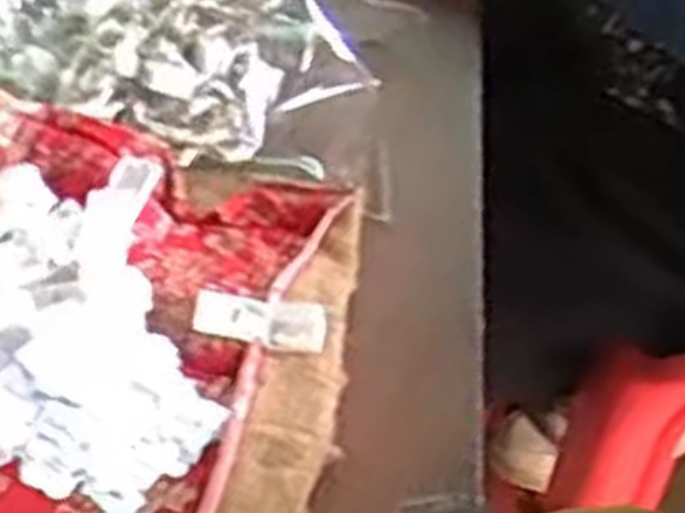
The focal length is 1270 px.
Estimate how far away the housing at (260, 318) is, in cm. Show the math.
Edges: (192, 315), (328, 332)
Real size ≈ 6.0 cm
Apparent size = √((328 − 192)² + (332 − 315)²) = 137 px
Distance = focal length × real size ÷ apparent size = 1270 × 6.0 ÷ 137 = 55.6 cm
